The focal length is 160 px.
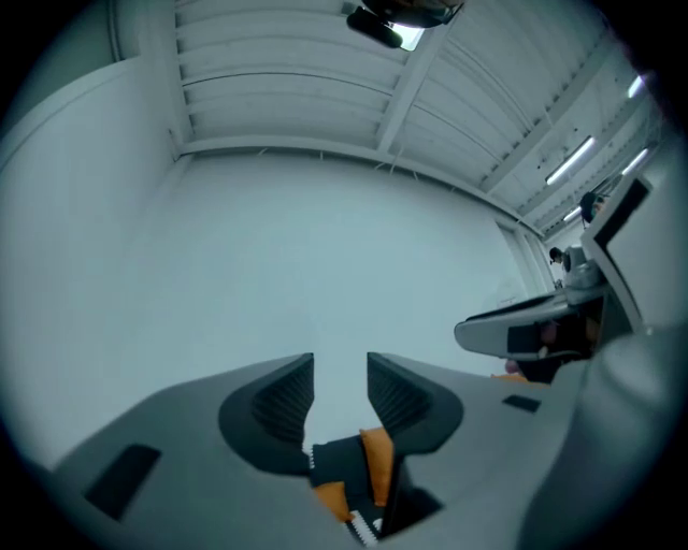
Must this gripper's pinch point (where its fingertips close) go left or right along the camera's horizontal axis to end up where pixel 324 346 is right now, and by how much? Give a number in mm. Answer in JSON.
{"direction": "left", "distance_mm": 109}

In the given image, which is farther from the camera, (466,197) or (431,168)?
(466,197)

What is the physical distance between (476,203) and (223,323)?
3.349 m

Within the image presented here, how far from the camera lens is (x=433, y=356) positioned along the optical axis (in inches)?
34.32

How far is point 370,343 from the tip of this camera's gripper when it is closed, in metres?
0.790

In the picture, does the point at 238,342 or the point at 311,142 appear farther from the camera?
the point at 311,142

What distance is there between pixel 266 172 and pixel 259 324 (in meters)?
1.215

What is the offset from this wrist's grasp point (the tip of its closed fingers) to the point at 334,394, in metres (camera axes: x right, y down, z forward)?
(-0.054, 0.513, 0.554)

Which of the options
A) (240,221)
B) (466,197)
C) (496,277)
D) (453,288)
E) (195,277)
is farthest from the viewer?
(466,197)

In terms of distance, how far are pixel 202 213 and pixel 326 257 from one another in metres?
0.926

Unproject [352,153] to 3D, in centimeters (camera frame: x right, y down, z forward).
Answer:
(7.3, -119.3, 136.0)

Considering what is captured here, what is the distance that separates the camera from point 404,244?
3.897ft

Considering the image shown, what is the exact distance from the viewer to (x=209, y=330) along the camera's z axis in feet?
2.088

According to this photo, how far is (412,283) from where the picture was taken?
1.058m

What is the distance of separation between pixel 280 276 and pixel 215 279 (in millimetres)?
361

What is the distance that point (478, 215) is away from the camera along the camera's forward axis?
186.8 cm

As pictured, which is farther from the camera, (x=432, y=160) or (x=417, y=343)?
(x=432, y=160)

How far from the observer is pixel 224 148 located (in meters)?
1.094

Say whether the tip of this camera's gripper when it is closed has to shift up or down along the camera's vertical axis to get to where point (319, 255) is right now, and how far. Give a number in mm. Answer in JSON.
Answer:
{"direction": "up", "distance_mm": 175}

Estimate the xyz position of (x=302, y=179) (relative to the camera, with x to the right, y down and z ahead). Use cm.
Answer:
(-34.7, -79.1, 120.7)

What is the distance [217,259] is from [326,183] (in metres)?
1.010

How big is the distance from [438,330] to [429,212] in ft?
3.803

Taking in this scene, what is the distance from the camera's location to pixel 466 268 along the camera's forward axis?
4.225 feet

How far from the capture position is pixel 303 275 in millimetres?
887

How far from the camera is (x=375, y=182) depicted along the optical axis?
144.5cm

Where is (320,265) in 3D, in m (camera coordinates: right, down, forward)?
(-0.139, -0.055, 0.939)

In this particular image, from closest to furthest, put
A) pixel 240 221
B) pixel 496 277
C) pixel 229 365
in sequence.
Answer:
pixel 229 365
pixel 240 221
pixel 496 277
